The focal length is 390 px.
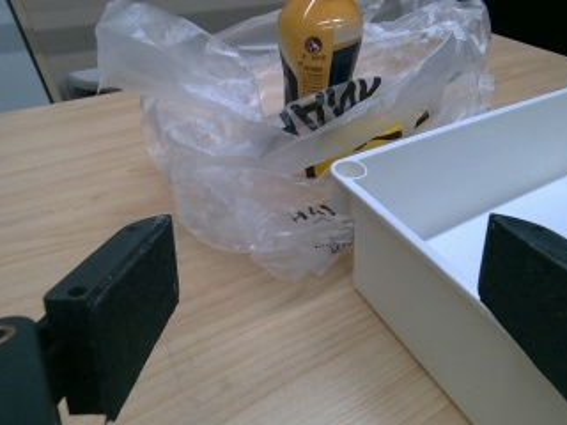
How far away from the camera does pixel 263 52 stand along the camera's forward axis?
0.36 meters

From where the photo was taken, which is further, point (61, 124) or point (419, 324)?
point (61, 124)

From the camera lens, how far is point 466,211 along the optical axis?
27.4cm

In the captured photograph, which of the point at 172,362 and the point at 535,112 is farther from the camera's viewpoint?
the point at 535,112

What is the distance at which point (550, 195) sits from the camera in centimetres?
30.2

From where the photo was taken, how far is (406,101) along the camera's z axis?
0.23 m

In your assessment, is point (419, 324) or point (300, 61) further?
point (300, 61)

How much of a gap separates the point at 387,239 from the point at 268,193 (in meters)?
0.09

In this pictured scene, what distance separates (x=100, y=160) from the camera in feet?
1.15

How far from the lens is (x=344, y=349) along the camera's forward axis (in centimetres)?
20.5

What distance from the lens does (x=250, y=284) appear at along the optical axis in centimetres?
24.0

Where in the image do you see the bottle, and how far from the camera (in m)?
[319,39], 0.246 m

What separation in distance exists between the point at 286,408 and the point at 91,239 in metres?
0.18

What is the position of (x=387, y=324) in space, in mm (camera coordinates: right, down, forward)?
(58, 64, 216)

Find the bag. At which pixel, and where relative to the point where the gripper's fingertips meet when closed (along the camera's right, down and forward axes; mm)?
(204, 133), offset (-57, -53, 110)

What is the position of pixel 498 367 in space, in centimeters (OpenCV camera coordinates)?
(8.0, 5.8, 14.1)

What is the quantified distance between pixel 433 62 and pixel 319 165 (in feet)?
0.31

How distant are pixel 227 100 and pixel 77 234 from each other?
16.7 cm

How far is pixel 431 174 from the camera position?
0.24 m
